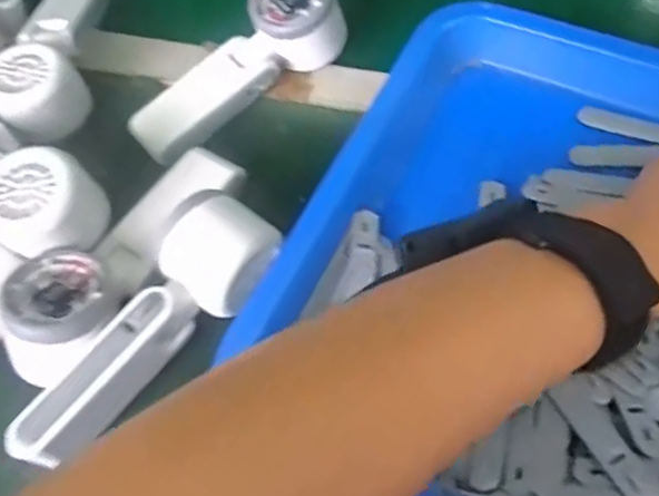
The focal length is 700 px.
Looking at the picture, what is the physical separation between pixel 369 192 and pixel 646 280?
0.704ft

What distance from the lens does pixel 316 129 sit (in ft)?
1.686

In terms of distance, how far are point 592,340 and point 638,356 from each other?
0.124 meters

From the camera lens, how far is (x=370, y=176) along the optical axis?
43.3 centimetres

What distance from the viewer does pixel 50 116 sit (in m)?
0.496

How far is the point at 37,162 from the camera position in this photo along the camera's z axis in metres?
0.410

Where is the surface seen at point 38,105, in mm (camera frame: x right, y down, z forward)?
(-201, -100, 483)

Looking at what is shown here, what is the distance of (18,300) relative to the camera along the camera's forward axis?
1.267ft

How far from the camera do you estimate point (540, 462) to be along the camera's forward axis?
338 mm

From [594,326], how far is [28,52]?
0.430m

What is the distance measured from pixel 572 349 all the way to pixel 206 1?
72.4 centimetres

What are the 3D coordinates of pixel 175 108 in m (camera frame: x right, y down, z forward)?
(-0.107, -0.098, 0.483)

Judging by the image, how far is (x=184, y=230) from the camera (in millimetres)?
399

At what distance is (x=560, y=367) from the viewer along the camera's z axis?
249 millimetres

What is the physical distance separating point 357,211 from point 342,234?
2.3cm

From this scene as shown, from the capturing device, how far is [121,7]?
0.744 metres

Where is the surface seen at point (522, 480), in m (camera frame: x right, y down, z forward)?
(0.090, 0.106, 0.334)
